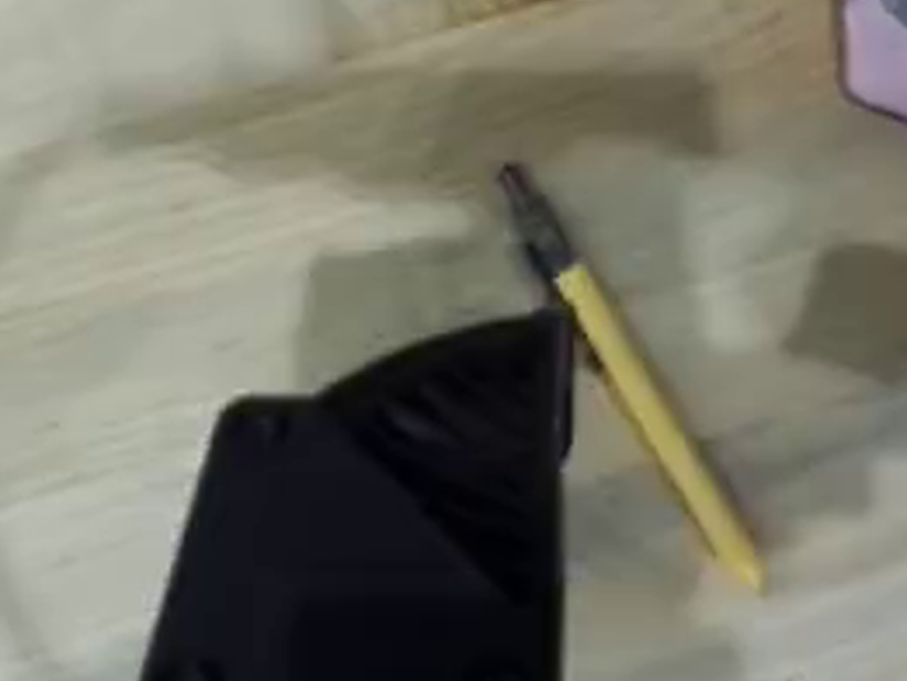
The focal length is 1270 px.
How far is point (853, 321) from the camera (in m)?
0.388
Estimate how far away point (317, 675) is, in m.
0.110
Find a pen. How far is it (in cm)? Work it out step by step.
Position in the image: (630, 380)
Edges: (502, 166), (753, 587)
Span in the image = √((753 - 502)² + (587 - 166)²) = 490 px
Real span ≈ 14.6 cm
Depth = focal length · real span / span in the image = 1270 · 14.6 / 490 = 37.8 cm
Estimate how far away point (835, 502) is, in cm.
38.9
